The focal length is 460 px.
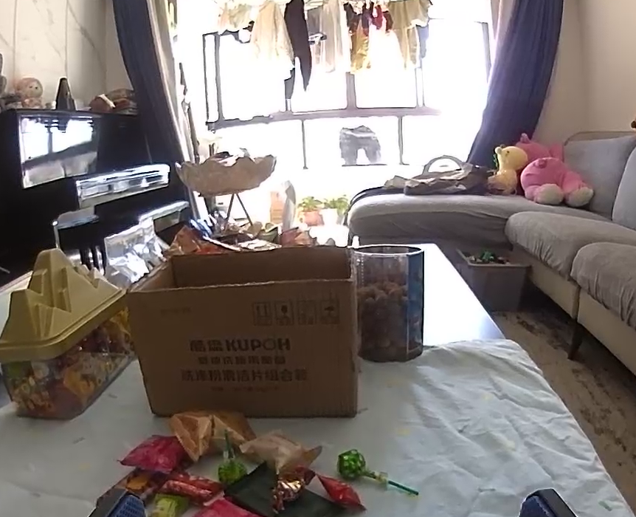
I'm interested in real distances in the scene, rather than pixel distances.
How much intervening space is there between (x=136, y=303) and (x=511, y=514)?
394 millimetres

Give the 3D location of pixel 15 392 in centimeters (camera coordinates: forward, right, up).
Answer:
(46.2, -38.3, -14.6)

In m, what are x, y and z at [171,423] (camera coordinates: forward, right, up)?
(0.409, -0.146, -0.156)

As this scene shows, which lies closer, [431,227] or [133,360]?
[133,360]

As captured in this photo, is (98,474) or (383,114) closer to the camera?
(98,474)

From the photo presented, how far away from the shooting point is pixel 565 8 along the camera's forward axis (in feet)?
8.081

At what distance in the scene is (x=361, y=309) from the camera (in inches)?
22.45

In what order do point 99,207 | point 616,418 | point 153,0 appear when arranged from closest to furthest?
point 616,418 < point 99,207 < point 153,0

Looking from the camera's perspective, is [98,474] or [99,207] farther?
[99,207]

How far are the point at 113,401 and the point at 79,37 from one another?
9.643 ft

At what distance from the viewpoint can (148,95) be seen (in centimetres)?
274.0

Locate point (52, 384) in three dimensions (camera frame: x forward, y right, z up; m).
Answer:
(0.459, -0.317, -0.133)

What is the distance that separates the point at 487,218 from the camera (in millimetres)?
1984

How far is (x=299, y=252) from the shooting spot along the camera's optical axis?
0.554 m

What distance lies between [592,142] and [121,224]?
8.601 ft

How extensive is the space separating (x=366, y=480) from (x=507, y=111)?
9.373 feet

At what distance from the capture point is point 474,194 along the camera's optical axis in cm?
236.0

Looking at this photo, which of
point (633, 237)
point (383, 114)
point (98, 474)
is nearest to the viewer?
point (98, 474)

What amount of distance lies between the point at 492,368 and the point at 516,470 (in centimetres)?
19.7

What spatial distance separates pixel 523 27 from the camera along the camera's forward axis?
2.512 meters

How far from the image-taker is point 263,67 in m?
3.596

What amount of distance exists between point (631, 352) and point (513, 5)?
2.488 m

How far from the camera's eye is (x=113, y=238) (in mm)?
729
